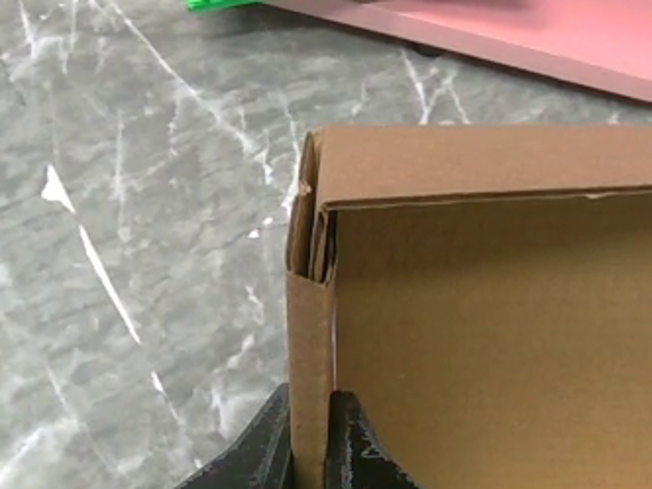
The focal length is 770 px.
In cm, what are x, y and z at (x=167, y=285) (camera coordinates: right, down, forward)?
(-6.8, 1.8, 33.4)

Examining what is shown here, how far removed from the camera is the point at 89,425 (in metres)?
0.29

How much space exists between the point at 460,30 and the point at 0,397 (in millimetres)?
294

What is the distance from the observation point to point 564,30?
44.1 centimetres

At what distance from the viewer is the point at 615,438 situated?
0.584ft

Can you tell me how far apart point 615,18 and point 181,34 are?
0.818ft

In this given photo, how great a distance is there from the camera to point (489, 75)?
45.1cm

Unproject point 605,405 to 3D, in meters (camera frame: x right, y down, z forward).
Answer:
(0.065, 0.038, 0.175)

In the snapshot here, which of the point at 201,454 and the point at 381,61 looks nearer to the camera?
the point at 201,454

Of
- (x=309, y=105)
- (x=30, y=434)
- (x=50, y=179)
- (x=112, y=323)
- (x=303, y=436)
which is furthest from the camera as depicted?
(x=309, y=105)

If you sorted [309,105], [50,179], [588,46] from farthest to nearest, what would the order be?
1. [588,46]
2. [309,105]
3. [50,179]

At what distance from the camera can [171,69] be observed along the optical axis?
16.05 inches

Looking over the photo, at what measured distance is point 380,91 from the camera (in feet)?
1.40

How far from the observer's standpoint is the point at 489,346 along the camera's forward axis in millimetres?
170

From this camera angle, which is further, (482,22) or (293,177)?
(482,22)

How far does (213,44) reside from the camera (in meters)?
0.42

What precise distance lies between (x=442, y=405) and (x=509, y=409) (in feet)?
0.05

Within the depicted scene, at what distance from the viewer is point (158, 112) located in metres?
0.39

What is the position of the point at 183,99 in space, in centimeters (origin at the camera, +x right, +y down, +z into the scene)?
(-7.1, -7.2, 39.7)

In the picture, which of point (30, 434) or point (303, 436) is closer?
point (303, 436)

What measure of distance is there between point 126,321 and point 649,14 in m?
0.35

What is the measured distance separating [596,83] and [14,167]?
0.31m

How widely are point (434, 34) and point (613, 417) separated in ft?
0.97
